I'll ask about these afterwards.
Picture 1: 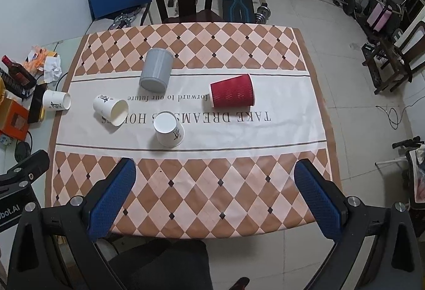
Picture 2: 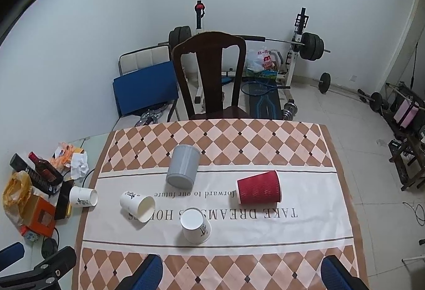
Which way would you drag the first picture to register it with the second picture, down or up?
Down.
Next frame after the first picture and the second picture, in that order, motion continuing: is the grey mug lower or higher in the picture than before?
Lower.
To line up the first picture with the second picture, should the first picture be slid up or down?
Down.
